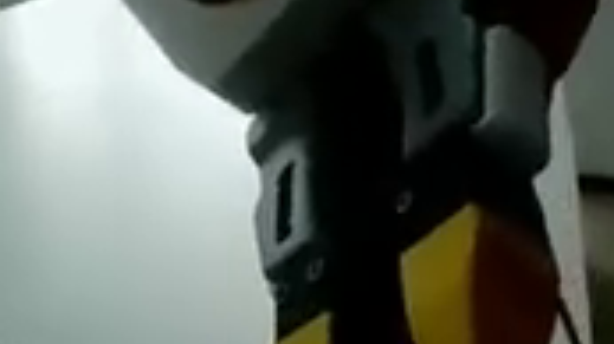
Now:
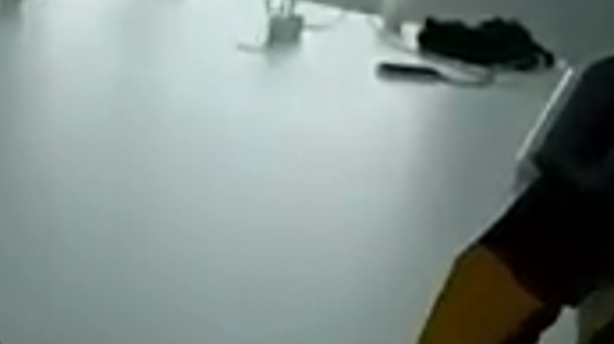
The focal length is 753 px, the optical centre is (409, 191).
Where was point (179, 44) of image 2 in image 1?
hidden
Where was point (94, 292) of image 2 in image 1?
[92, 286]
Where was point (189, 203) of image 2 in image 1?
[178, 184]
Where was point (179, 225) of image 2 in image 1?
[170, 206]
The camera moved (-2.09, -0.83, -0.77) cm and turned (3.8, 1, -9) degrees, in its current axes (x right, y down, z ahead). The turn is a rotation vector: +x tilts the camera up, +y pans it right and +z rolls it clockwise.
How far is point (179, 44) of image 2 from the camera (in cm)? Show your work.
Match in image 1: hidden, so can't triangulate
Estimated depth ≈ 129.5 cm
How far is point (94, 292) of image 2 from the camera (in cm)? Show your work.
Match in image 1: (92, 286)
Lens distortion: too large to triangulate
Estimated depth ≈ 50.8 cm
